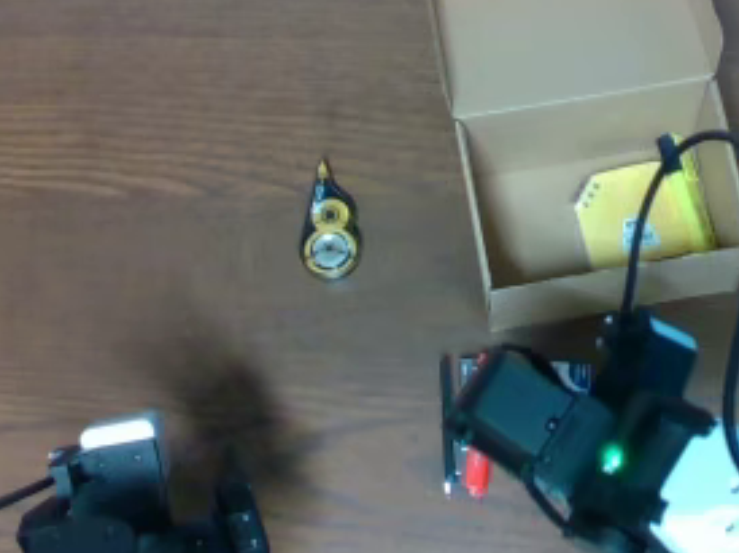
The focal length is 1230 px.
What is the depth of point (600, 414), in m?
0.648
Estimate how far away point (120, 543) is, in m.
0.618
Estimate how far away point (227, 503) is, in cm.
75.1
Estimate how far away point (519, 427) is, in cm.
63.8
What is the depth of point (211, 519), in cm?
72.3
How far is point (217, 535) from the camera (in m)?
0.728
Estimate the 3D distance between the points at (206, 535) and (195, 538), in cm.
0.7
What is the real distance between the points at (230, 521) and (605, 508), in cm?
27.8
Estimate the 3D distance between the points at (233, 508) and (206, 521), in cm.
3.3
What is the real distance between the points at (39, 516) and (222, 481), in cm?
10.8
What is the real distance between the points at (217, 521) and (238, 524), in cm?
3.0
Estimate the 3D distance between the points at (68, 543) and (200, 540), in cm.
11.7
